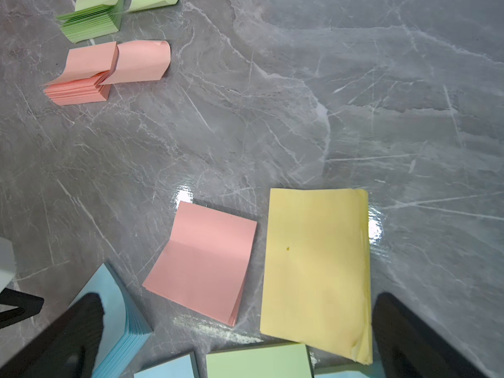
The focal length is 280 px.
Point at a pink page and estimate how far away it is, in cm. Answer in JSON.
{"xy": [93, 59], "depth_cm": 35.9}
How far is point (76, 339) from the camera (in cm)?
8.1
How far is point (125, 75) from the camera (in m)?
0.333
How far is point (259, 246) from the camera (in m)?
0.237
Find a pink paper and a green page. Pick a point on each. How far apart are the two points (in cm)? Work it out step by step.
Pink paper: at (198, 274), depth ≈ 22.9 cm
Green page: at (266, 374), depth ≈ 19.9 cm
Difference across the image ≈ 7.6 cm
Depth difference = 22.9 - 19.9 = 3.0 cm
Straight-line distance = √(difference across the image² + depth difference²) = √(7.6² + 3.0²) = 8.2 cm
